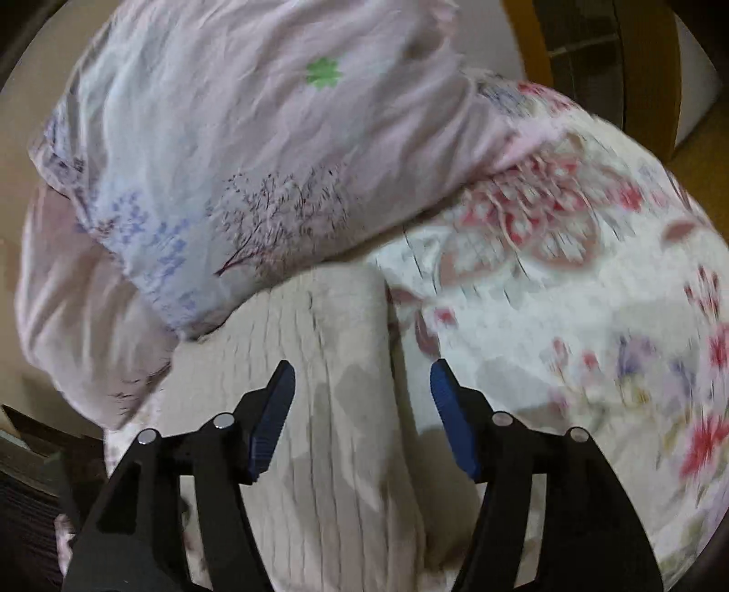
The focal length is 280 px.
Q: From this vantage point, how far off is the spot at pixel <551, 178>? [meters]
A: I'd say 0.159 m.
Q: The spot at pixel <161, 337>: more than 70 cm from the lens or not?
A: No
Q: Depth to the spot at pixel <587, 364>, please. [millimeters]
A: 112 mm.
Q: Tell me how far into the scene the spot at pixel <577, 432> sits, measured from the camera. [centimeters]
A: That's 6.0 cm.
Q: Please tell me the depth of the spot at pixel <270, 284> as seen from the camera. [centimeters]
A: 23.3 cm from the camera.
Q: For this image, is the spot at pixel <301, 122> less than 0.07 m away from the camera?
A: No
